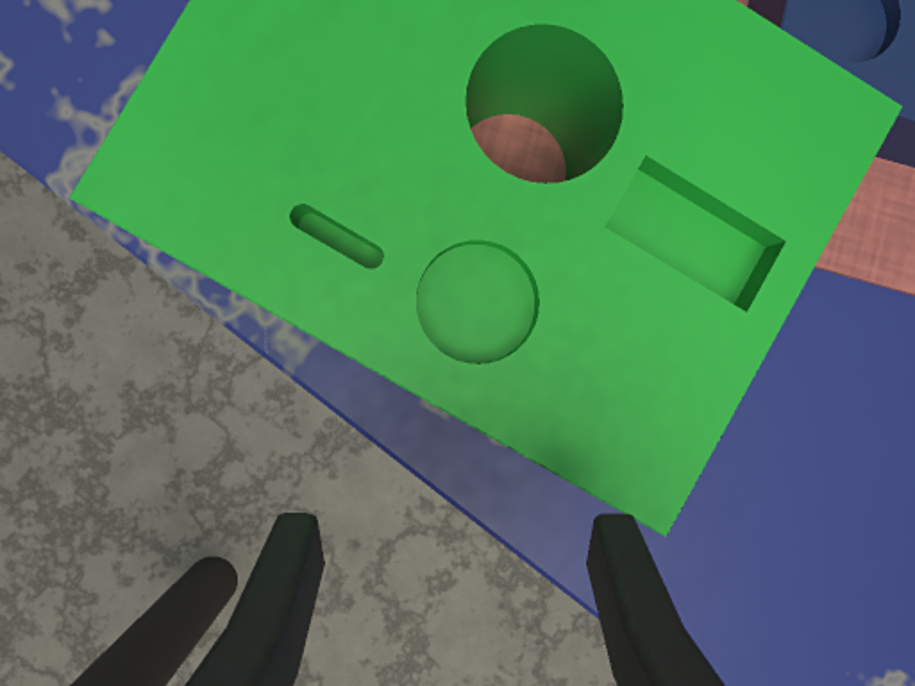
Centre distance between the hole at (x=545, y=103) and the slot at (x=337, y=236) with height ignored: 0.06 m
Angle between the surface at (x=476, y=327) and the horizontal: 0°
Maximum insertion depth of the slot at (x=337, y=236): 0.01 m
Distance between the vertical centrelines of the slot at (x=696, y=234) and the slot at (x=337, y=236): 0.09 m
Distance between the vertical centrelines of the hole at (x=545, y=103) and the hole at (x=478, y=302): 0.05 m
